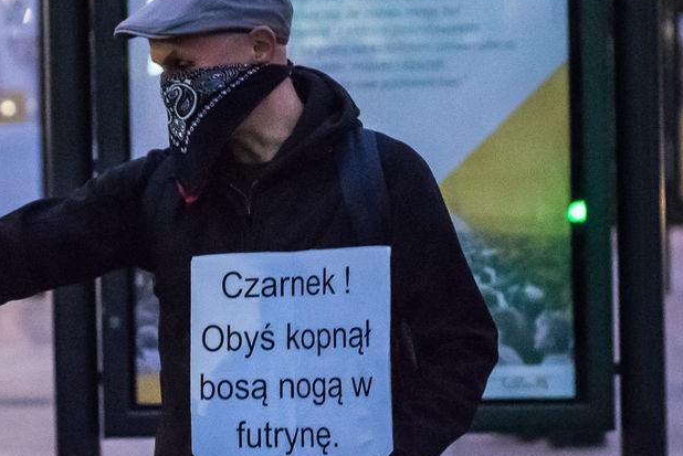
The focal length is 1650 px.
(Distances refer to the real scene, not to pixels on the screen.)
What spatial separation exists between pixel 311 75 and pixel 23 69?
851 cm

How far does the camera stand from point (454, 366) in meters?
2.74

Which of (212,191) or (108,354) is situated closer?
(212,191)

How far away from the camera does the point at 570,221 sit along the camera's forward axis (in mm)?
4056

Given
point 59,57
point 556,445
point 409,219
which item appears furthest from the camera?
point 556,445

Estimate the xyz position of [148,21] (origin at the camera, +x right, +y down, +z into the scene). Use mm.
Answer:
(-316, -339, 2695)

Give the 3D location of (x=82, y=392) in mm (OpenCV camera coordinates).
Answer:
(-630, 401, 4003)

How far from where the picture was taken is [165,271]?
283 centimetres

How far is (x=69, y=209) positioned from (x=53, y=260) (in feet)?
0.31

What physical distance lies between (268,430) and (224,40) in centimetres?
66

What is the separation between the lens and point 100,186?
2942 millimetres

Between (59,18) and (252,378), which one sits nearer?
(252,378)

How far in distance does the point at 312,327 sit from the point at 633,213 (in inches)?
55.6

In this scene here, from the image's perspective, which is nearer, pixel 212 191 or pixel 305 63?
pixel 212 191

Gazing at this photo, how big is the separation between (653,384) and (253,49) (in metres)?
1.62

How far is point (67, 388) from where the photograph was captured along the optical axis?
4.00m

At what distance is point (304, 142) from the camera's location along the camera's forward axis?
105 inches

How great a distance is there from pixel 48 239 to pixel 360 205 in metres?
0.58

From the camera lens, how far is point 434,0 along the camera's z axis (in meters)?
4.03

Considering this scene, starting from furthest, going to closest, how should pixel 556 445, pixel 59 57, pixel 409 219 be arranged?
pixel 556 445 > pixel 59 57 > pixel 409 219

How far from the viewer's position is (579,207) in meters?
4.04

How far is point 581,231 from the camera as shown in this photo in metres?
4.04

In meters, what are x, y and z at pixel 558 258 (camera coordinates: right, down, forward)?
(0.53, 0.08, 4.07)
